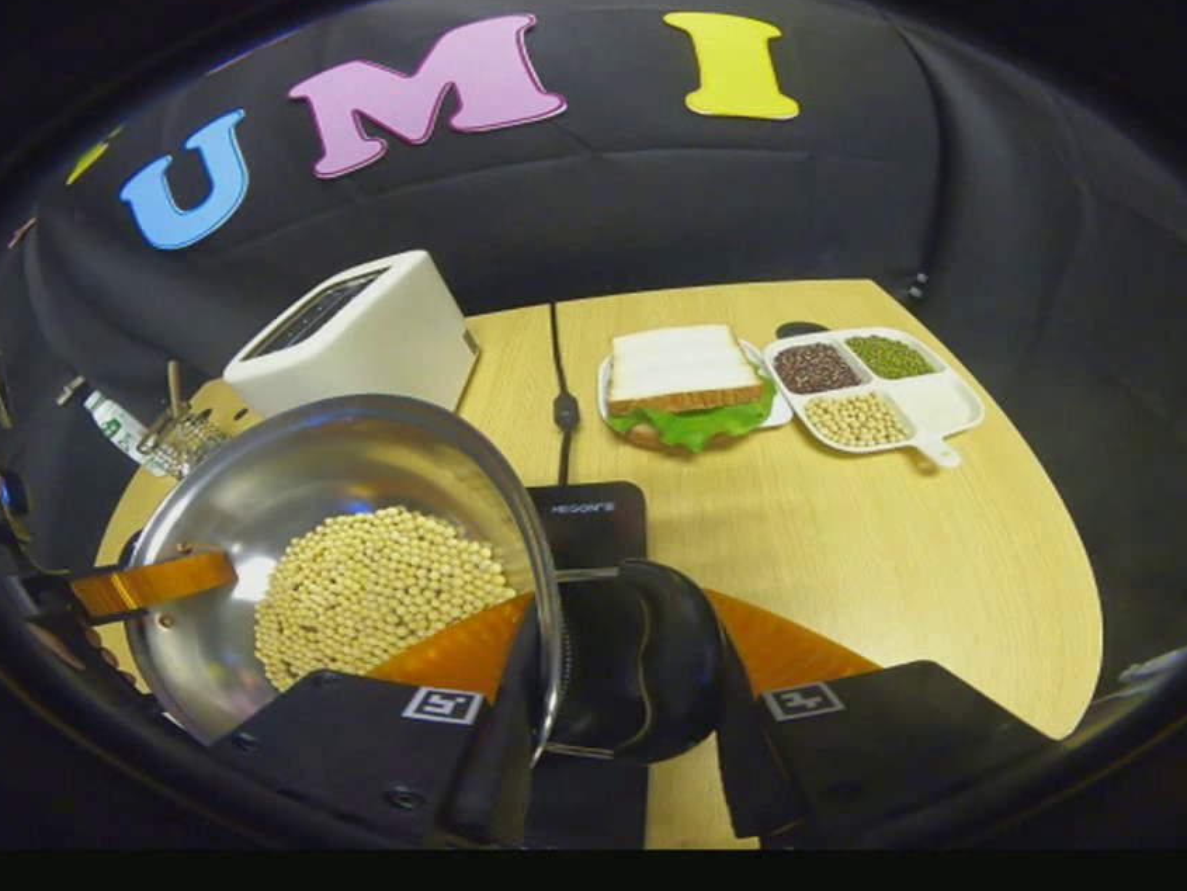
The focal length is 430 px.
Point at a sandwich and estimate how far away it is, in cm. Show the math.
Pixel: (691, 394)
Edges: (608, 388), (774, 388)
Apparent span = 774 - 608 = 166 px
Actual span: about 10.6 cm
Distance from the camera = focal length * actual span / apparent span = 430 * 10.6 / 166 = 27.5 cm
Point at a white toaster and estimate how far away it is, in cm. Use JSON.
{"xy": [372, 337], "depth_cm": 22.8}
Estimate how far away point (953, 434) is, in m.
0.229
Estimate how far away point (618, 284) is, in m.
0.537
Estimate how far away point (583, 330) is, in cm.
38.7
